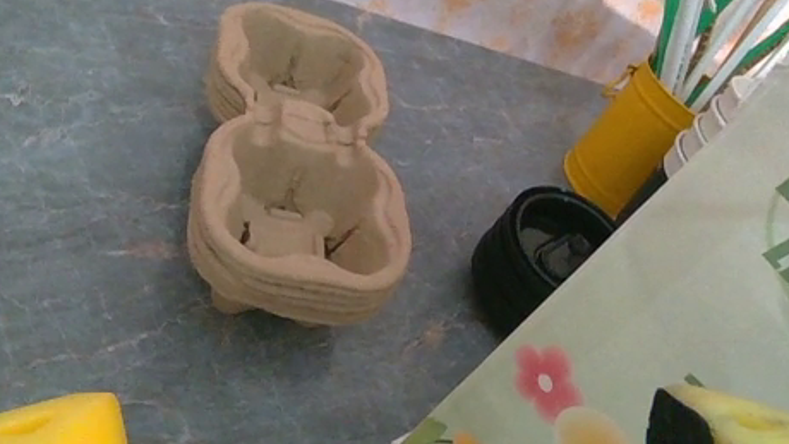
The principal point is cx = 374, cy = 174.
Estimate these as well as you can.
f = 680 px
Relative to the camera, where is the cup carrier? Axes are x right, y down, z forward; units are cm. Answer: [-4.1, 1.4, 37.1]
